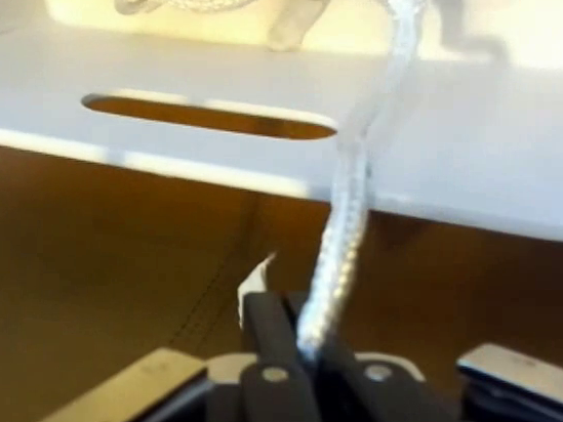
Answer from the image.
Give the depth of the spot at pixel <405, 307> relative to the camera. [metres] Around 0.305 m.
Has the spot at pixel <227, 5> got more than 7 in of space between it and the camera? Yep.
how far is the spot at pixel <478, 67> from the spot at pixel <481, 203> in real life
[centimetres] Around 15.1 cm.
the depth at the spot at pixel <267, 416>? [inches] Around 4.5 in.
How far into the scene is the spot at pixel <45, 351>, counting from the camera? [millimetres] Around 281 mm.
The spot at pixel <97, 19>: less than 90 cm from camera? Yep.
